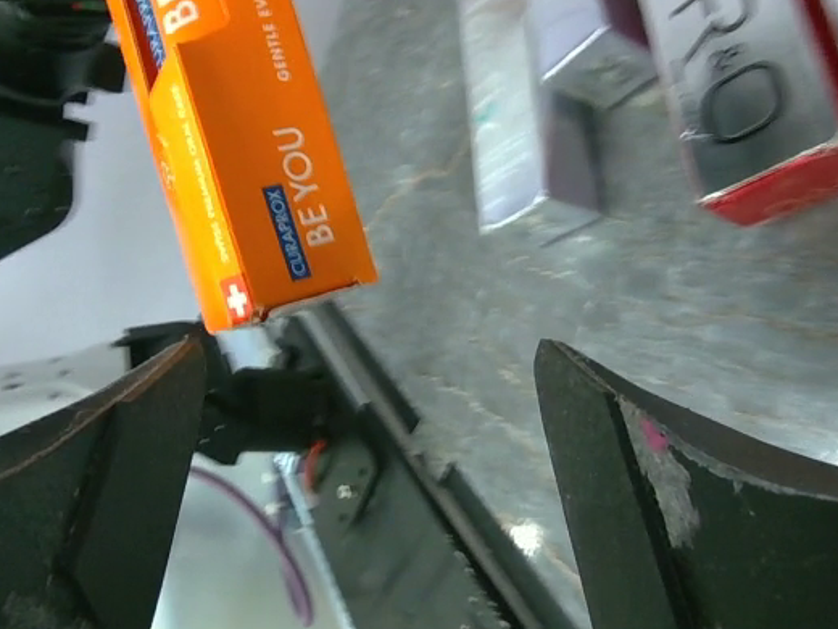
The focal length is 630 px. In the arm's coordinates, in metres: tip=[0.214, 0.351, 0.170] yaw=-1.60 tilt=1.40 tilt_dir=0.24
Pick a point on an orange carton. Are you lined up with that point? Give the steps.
Orange carton: at (226, 87)
Going straight down, the gripper lands at: (736, 407)
Gap right in the image ≈ 0.009 m, after correcting for the viewing angle (in raw pixels, the point is left of the landing spot)
Gap up in the image ≈ 0.053 m
Image right, in the arm's axes = (cos(yaw), sin(yaw)) = (cos(-1.60), sin(-1.60)) = (-0.029, -1.000)
Image up, in the arm's axes = (-sin(yaw), cos(yaw)) = (1.000, -0.029)
Move = gap right × image right + gap up × image up = 0.009 × (-0.029, -1.000) + 0.053 × (1.000, -0.029) = (0.053, -0.011) m
Goal = tip + move = (0.214, 0.351) + (0.053, -0.011) = (0.267, 0.340) m
Length of the move = √(0.053² + (-0.011)²) = 0.054 m
Lined up (within 0.02 m)? 0.054 ≥ 0.02, so no
